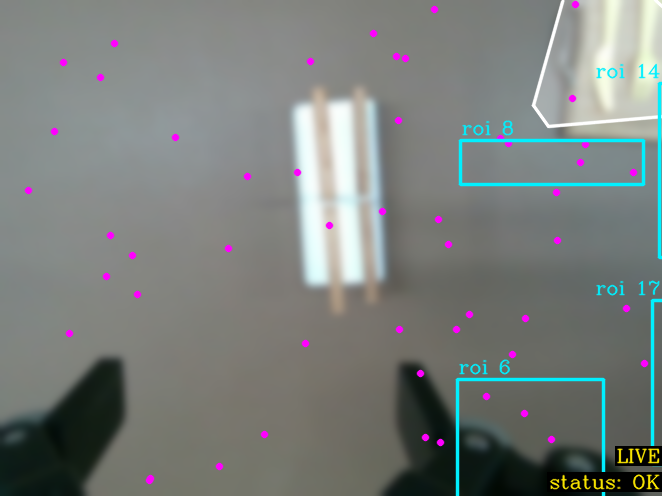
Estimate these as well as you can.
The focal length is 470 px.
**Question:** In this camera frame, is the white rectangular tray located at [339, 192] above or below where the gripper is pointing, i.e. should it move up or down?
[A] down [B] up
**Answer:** [B]

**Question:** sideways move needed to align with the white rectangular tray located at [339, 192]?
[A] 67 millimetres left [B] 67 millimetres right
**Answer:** [B]

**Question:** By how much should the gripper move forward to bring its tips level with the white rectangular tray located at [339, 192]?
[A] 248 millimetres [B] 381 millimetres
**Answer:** [B]

